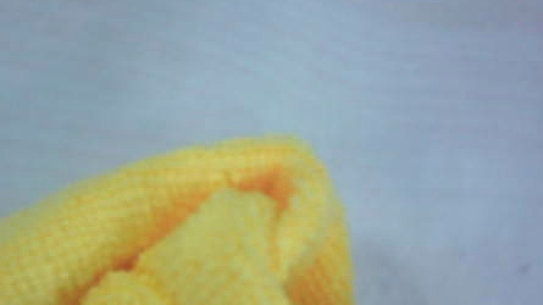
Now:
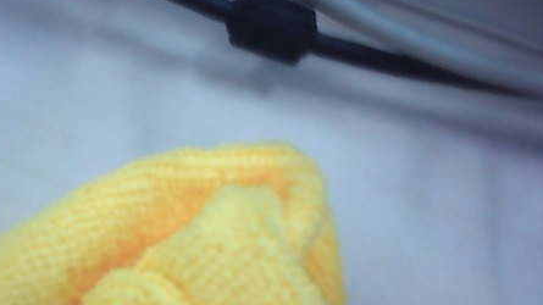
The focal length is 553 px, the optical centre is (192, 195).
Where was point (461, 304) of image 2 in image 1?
out of view
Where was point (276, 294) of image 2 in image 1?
moved
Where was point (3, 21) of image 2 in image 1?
out of view
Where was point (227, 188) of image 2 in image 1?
moved
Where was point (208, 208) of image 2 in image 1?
moved
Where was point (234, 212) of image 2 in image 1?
moved
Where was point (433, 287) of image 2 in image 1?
out of view
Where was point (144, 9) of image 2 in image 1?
out of view
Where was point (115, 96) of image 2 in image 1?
out of view
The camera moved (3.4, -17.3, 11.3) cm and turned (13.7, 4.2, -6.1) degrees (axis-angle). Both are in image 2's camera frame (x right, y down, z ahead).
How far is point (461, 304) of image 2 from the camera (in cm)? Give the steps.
Same point in image 1: out of view, so can't triangulate
Depth by eye ≈ 13.7 cm
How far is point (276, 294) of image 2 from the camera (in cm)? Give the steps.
Same point in image 1: it moved, so can't triangulate
Depth by eye ≈ 9.5 cm
